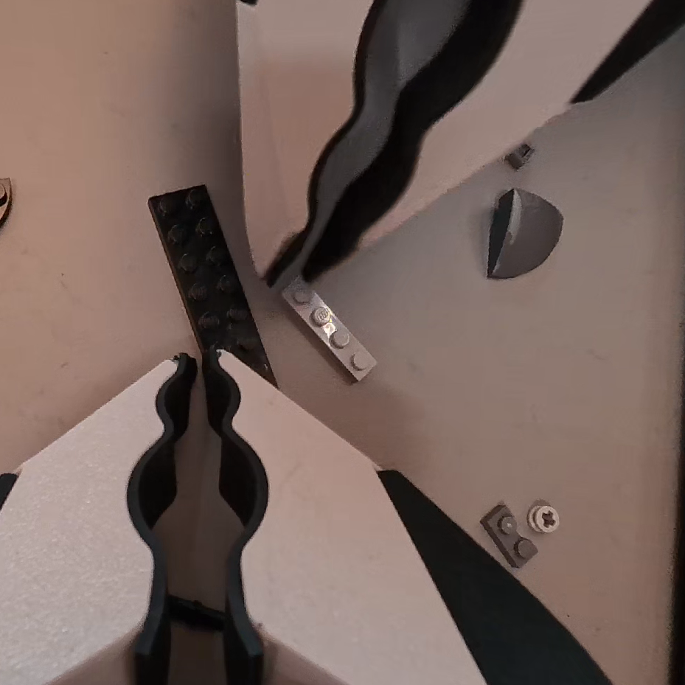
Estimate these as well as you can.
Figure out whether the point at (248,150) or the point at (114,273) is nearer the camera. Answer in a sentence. It's the point at (248,150).
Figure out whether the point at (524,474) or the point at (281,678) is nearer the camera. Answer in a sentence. It's the point at (281,678).
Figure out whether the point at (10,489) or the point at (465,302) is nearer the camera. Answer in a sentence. It's the point at (10,489).
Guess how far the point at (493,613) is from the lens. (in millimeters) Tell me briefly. Around 75 mm.
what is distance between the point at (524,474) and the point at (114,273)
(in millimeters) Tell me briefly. About 129 mm, straight-line.
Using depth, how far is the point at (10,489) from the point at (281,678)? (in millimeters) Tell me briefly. Somewhere around 49 mm.
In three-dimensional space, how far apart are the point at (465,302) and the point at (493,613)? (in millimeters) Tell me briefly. Roughly 126 mm in a straight line.
